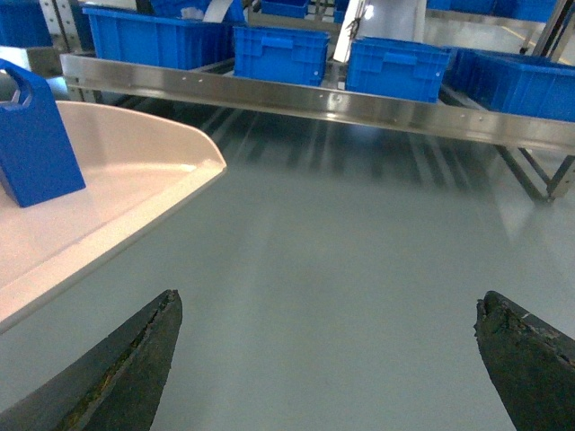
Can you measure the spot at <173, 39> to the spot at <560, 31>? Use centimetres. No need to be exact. 170 cm
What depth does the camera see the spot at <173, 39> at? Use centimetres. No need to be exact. 116 cm
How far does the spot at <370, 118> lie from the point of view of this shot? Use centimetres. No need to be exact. 121 cm
